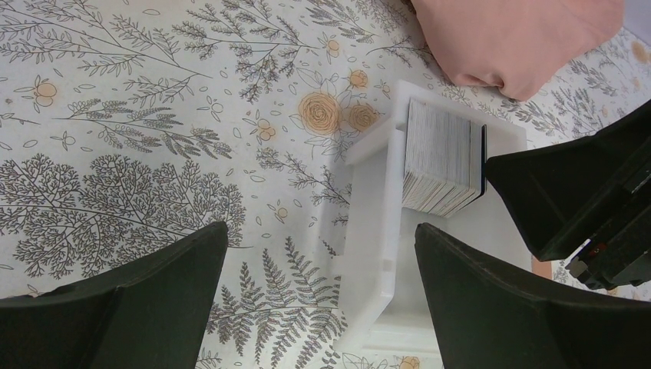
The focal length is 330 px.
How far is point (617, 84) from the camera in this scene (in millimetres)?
479

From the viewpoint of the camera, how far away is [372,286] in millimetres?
190

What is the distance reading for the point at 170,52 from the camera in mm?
248

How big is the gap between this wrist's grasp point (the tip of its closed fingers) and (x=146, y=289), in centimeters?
8.0

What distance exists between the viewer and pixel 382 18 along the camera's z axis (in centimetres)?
33.4

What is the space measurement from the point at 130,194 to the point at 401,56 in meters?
0.273

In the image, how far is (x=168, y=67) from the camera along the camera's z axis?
245mm

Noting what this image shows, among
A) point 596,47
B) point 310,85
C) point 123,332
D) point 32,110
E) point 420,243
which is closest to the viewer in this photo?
point 123,332

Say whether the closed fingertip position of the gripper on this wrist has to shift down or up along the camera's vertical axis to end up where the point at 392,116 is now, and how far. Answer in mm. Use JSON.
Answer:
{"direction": "up", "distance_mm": 65}

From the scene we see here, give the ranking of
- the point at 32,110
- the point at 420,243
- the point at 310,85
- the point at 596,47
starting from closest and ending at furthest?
the point at 420,243
the point at 32,110
the point at 310,85
the point at 596,47

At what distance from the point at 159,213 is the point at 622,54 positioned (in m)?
0.672

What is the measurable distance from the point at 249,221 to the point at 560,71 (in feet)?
1.468

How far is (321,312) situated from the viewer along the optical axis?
24.7 centimetres

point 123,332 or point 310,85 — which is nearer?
point 123,332

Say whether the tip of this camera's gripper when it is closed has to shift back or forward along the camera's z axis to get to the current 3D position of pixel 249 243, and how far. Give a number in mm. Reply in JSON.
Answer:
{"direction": "forward", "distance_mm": 90}

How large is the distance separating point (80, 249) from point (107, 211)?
0.027m

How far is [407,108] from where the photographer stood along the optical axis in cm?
21.8

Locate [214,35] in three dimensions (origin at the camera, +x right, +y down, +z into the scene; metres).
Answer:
(-0.091, -0.122, 0.263)

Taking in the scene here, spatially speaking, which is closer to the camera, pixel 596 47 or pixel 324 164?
pixel 324 164

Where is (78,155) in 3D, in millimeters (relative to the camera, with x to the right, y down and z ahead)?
(-161, -21, 211)

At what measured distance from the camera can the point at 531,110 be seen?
0.392 meters

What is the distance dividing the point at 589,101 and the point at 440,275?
47.2cm

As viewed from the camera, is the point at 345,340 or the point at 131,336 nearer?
the point at 131,336

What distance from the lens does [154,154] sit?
228 millimetres

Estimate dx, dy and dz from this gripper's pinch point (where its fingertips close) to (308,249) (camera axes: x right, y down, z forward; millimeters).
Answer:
(-12, 28, 105)

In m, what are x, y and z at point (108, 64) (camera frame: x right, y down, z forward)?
(-0.154, -0.087, 0.230)

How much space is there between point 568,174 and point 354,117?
0.563 feet
